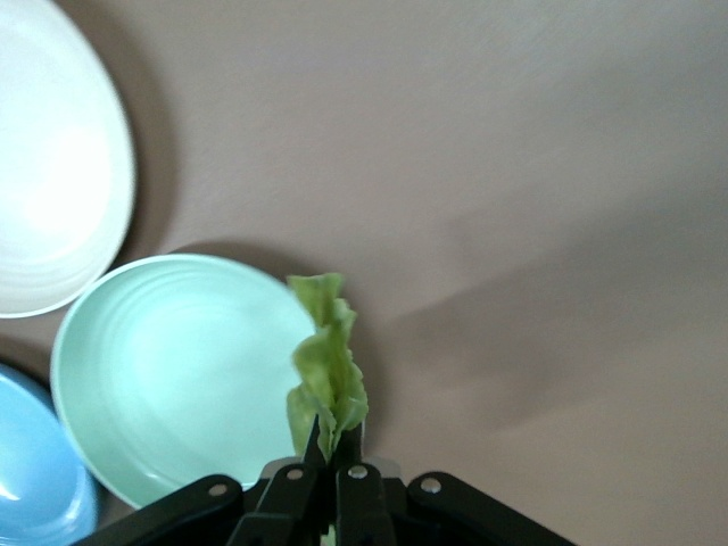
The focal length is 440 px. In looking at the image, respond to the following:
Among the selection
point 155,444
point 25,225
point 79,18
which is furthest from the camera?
point 155,444

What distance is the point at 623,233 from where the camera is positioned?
0.236 meters

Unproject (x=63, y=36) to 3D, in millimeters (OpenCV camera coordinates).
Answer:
(-167, -130, 239)

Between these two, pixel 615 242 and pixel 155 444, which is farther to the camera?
pixel 155 444

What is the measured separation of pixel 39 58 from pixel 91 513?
1.045 feet

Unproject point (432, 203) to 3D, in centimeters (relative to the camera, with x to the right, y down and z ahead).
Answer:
(3.6, -3.9, 24.3)

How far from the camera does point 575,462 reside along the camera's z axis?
278 mm

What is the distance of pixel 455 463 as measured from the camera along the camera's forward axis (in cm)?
28.8

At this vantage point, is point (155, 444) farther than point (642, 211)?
Yes

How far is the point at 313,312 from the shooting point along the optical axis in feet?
0.498

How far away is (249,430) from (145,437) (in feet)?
0.257

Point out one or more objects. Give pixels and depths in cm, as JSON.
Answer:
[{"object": "beige plate", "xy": [51, 159], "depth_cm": 26.0}, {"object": "mint plate", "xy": [171, 375], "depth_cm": 29.8}, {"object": "wrinkly green lettuce", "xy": [328, 374], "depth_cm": 14.0}]

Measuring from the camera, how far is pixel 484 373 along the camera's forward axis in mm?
268

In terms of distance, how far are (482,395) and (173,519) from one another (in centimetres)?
21.0

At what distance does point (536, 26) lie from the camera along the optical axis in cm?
21.3

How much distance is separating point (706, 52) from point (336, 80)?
0.180m

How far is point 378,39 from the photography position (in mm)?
223

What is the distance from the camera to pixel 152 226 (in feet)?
0.869
